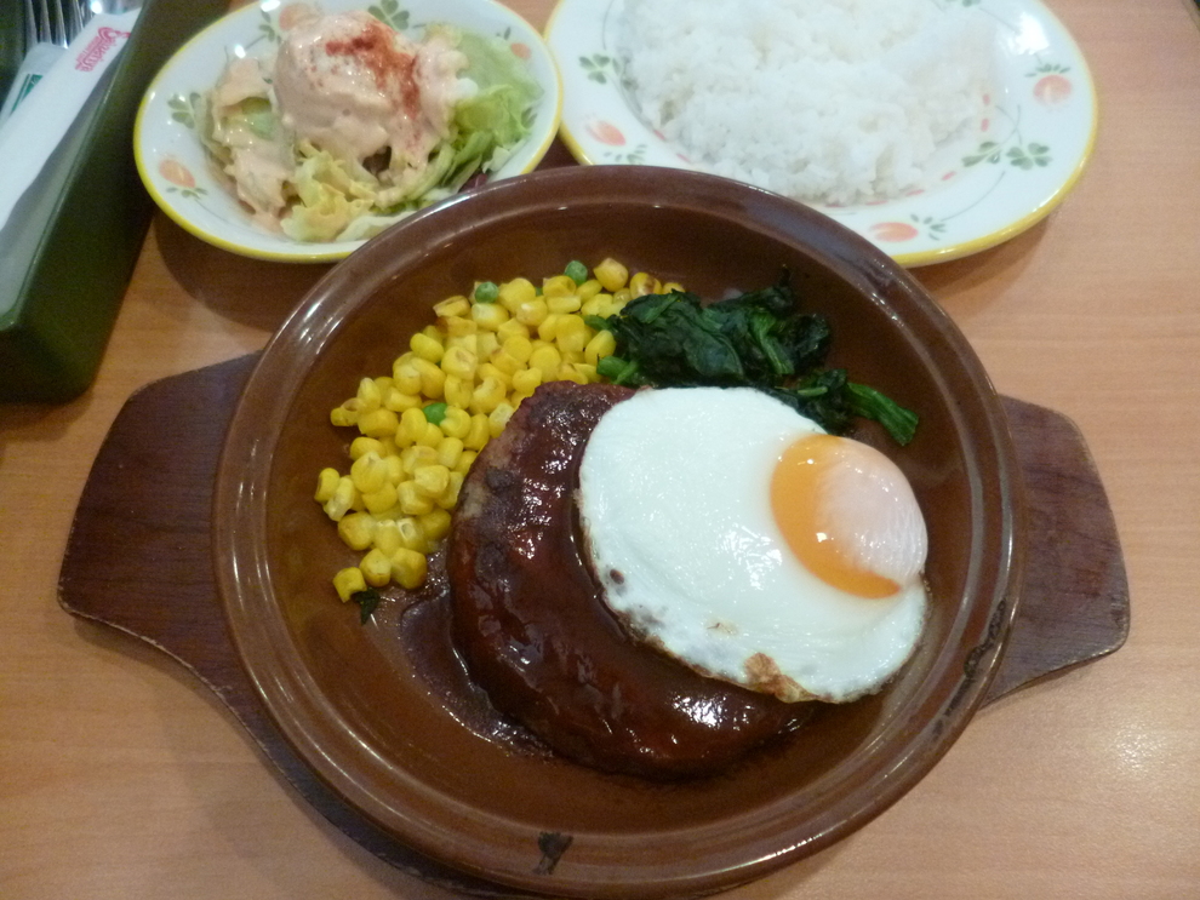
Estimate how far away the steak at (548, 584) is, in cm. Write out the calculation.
Endpoints: (525, 398), (728, 765)
Real span ≈ 12.4 cm
Span in the image = √((728 − 525)² + (765 − 398)²) = 419 px
Focal length ≈ 830 px
Depth = focal length × real span ÷ span in the image = 830 × 12.4 ÷ 419 = 24.6 cm
